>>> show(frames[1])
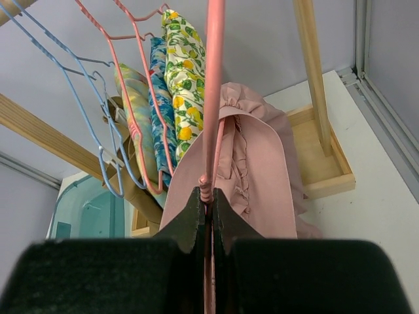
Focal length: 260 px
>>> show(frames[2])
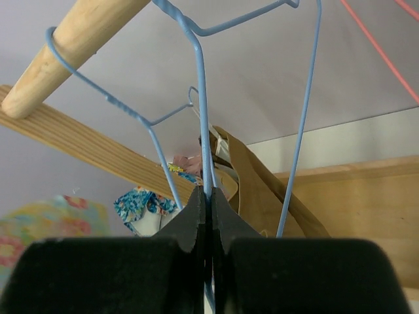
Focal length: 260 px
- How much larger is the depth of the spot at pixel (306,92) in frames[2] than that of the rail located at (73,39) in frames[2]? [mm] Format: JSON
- {"value_mm": 344}
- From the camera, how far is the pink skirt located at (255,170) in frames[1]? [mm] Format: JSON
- {"value_mm": 250}
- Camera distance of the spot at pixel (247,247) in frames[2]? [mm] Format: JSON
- {"value_mm": 34}
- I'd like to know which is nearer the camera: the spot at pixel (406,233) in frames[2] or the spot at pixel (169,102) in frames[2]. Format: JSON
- {"value": "spot at pixel (406,233) in frames[2]"}
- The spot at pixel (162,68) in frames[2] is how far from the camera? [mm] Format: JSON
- {"value_mm": 540}
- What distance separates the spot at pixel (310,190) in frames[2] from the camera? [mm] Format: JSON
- {"value_mm": 603}
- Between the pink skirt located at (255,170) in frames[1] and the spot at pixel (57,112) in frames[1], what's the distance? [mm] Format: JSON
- {"value_mm": 752}
